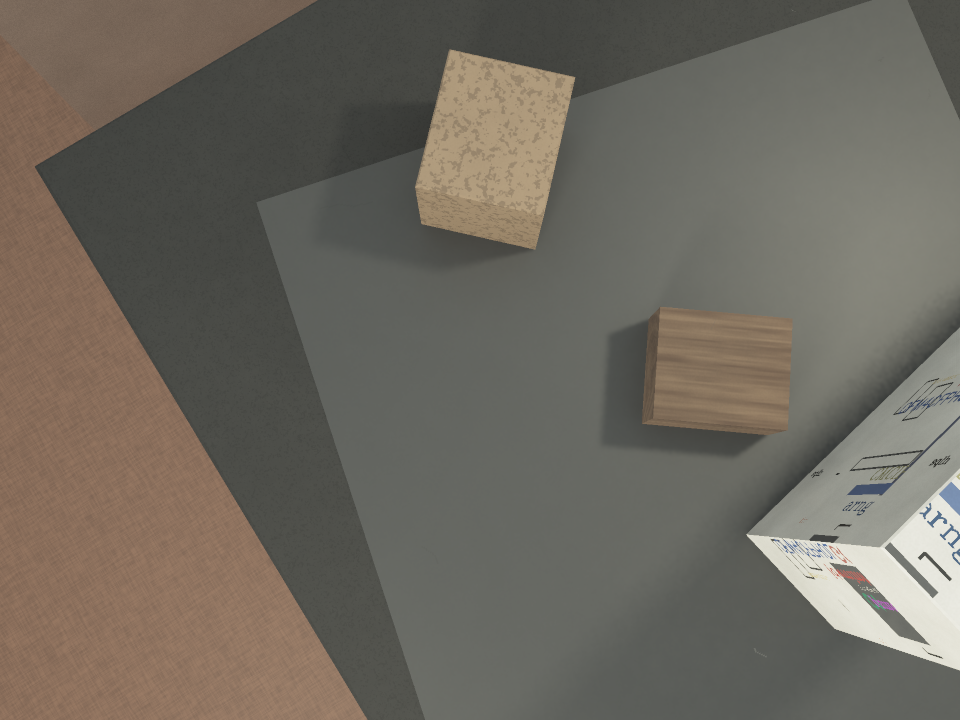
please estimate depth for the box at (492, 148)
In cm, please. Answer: approximately 44.9 centimetres
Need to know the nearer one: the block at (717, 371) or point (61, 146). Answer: the block at (717, 371)
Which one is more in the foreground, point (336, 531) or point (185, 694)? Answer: point (336, 531)
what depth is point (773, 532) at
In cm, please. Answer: approximately 44.7 centimetres
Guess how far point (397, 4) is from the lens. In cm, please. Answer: approximately 52.4 centimetres
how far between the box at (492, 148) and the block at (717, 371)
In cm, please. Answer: approximately 14.6 centimetres
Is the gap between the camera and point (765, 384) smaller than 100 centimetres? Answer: yes
